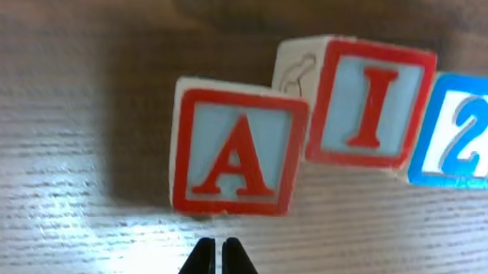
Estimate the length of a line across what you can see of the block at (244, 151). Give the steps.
Actual size ≈ 3.0 cm
Edges: (171, 143), (298, 157)
Size in pixels = √((298 − 171)² + (157 − 143)²) = 128 px
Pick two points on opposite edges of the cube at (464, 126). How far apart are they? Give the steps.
Actual size ≈ 2.9 cm
Edges: (456, 187), (471, 77)
Size in pixels = √((471 − 456)² + (187 − 77)²) = 111 px
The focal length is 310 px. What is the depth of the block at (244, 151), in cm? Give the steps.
Depth = focal length × actual size / size in pixels = 310 × 3.0 / 128 = 7.3 cm
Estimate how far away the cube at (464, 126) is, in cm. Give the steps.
Depth = focal length × actual size / size in pixels = 310 × 2.9 / 111 = 8.1 cm
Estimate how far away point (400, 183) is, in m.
0.116
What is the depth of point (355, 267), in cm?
12.5
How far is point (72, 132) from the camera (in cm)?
9.2
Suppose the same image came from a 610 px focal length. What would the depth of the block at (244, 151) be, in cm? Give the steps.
Depth = focal length × actual size / size in pixels = 610 × 3.0 / 128 = 14.3 cm
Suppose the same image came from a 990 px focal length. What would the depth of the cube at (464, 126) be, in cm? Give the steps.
Depth = focal length × actual size / size in pixels = 990 × 2.9 / 111 = 25.9 cm
